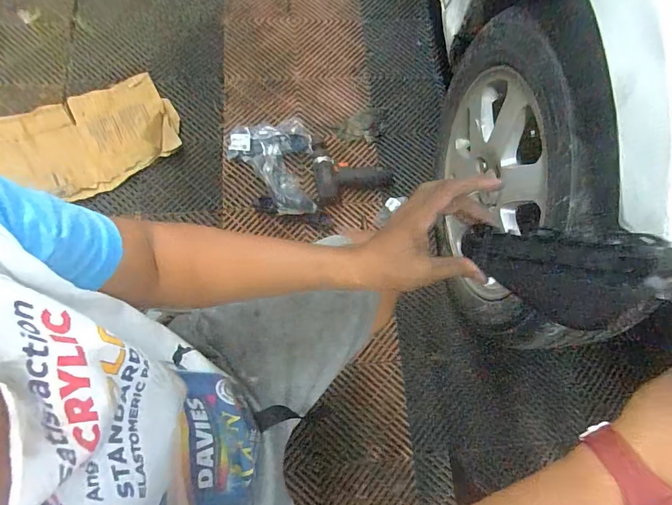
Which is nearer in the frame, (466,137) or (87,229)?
(87,229)

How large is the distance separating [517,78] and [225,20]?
96.0 centimetres

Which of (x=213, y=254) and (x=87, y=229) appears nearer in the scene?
(x=87, y=229)

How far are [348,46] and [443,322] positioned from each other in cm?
84.0

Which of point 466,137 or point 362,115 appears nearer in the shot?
point 466,137

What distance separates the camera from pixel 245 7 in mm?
1215

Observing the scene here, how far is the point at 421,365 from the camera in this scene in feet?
2.895

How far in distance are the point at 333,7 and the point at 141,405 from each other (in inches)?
48.60

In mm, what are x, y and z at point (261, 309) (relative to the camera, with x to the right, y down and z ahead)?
(-101, 79, 549)

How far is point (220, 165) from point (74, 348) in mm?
828

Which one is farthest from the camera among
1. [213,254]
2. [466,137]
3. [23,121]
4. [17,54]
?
[17,54]

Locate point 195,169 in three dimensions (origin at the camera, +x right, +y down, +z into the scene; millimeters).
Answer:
(-355, -208, 1038)

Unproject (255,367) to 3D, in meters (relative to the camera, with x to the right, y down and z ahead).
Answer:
(-0.110, 0.159, 0.543)

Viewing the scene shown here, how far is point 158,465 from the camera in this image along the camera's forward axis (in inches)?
12.91

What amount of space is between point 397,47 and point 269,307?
0.984 metres

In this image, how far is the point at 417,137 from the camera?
106.2 centimetres

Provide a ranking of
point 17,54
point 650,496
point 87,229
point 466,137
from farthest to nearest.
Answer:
point 17,54 > point 466,137 > point 87,229 > point 650,496

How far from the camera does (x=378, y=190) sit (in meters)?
1.011

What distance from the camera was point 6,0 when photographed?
114.8 cm

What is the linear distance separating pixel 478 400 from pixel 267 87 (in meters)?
0.978

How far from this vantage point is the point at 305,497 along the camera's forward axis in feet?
2.533

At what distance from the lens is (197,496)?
0.363 meters

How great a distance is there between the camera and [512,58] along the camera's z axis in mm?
602
